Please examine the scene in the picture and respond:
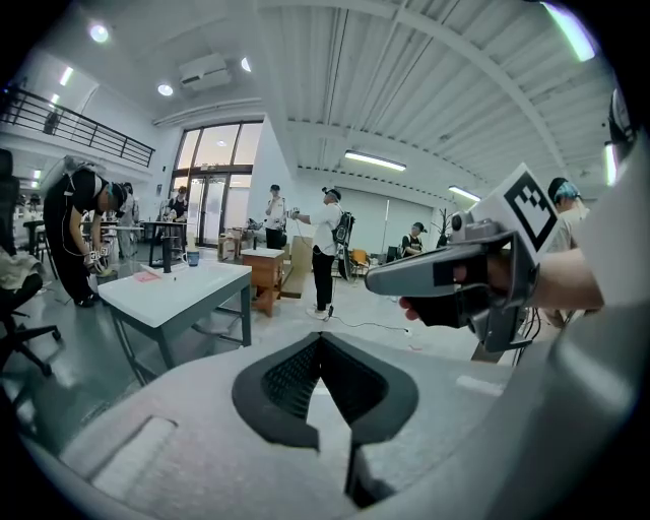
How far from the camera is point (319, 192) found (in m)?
4.063

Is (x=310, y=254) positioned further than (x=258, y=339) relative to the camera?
Yes

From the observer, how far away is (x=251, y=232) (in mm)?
3802

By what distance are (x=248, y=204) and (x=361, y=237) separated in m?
3.338

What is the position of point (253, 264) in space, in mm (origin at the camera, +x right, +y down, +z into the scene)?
(-772, 72, 1662)

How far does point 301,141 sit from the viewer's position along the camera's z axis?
8.549 ft

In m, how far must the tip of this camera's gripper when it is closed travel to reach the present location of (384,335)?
1.911

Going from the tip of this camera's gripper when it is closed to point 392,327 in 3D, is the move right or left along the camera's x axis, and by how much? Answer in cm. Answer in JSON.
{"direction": "right", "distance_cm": 93.3}

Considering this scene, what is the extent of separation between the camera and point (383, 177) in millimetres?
3798

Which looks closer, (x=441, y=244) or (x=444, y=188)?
(x=441, y=244)

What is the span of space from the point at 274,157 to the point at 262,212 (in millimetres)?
1629

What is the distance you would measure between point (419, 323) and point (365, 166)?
11.621ft

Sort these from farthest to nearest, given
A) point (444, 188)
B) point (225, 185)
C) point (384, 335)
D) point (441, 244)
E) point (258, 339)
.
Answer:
point (225, 185), point (444, 188), point (441, 244), point (384, 335), point (258, 339)

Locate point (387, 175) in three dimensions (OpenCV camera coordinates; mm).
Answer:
(1753, -2212, 3616)

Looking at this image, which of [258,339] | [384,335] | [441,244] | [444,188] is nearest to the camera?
[258,339]

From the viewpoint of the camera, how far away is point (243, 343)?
1004 millimetres

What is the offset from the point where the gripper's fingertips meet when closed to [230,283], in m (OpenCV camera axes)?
(-0.449, 0.071, 0.565)

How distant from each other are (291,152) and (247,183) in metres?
2.349

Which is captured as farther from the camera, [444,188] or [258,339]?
[444,188]

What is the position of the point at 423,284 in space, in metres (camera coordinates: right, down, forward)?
(0.082, 0.022, 0.110)

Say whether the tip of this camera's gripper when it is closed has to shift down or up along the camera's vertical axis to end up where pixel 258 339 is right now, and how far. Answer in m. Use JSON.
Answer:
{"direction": "down", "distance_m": 0.741}

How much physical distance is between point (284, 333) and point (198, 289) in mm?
1228

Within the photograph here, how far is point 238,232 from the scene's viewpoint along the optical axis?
3.709m

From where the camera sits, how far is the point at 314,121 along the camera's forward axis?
1988mm

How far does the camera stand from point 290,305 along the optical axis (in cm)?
218.6

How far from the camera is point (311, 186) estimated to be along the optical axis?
4.019 m

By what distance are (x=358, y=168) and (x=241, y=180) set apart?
354.3 centimetres
